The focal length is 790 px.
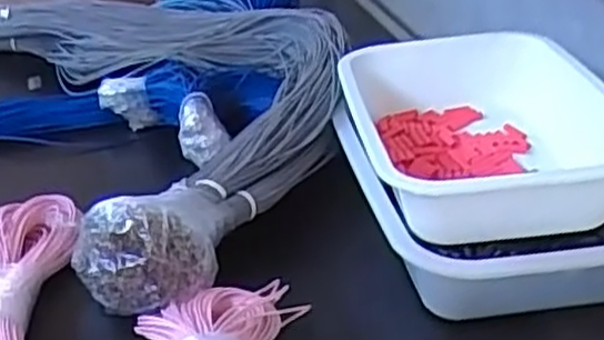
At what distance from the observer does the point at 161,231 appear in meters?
0.605

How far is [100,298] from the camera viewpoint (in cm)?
64.2

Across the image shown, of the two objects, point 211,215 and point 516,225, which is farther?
point 211,215

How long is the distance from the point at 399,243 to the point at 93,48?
1.769 ft

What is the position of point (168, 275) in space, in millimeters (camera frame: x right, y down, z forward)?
(-105, 82, 615)

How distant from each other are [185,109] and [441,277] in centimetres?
34.5

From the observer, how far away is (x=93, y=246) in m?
0.622

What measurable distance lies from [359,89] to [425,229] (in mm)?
238

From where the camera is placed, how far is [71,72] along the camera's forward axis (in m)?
0.996

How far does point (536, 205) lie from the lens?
1.934 ft

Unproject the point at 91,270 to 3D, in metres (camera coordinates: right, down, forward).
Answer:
(-0.170, 0.081, 0.630)

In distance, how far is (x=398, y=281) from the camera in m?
0.661

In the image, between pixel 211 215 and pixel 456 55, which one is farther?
pixel 456 55

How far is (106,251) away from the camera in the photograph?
0.612 metres

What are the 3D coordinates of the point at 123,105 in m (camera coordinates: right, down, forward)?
(-0.203, -0.074, 0.884)

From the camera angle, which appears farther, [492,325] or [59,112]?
[59,112]

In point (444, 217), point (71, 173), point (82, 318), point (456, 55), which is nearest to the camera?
point (444, 217)

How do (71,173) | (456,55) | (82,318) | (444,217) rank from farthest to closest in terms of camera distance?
(71,173)
(456,55)
(82,318)
(444,217)

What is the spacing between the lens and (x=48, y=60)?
103.7 centimetres

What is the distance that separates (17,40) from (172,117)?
31.4 centimetres

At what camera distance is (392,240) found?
59.7cm

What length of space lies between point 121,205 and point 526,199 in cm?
31.1

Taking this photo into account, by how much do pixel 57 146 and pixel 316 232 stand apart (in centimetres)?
34.1
